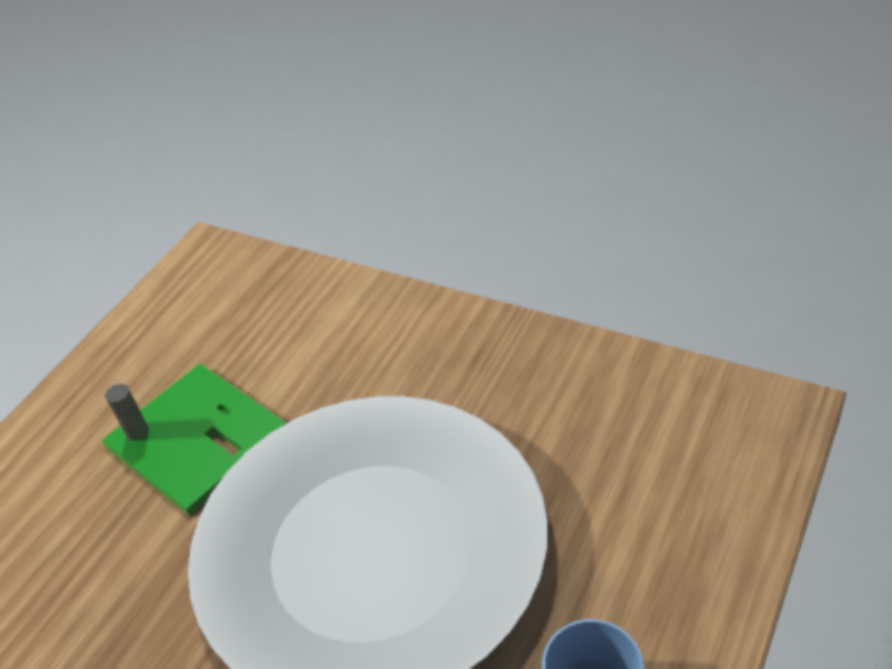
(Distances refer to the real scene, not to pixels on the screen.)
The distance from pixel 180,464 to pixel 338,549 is 139 mm.
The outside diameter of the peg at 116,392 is 17 mm.
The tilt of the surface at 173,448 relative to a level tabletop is 0°.
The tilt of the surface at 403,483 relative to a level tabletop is 0°.
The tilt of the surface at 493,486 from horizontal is 21°.
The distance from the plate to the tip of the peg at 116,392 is 43 mm.
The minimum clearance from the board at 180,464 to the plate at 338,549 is 14 mm.
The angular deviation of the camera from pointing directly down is 45°.
